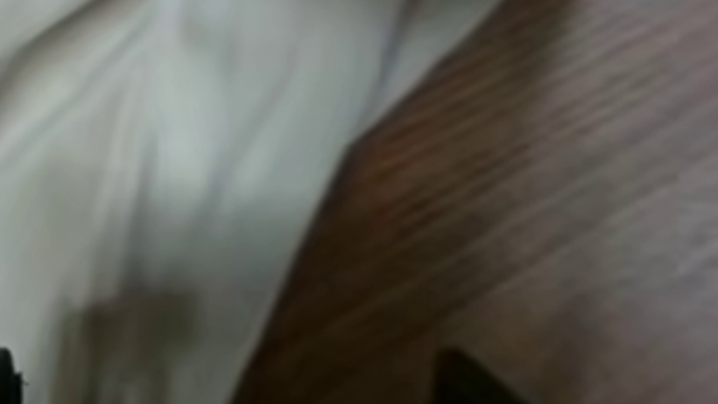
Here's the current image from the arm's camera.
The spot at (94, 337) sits 4.5 inches from the camera.
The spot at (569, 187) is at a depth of 6.2 inches.
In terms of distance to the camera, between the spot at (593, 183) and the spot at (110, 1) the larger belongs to the spot at (593, 183).
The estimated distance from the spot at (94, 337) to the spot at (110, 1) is 2.0 inches.
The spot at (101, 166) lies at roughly 4.4 inches from the camera.
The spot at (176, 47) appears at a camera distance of 4.4 inches.
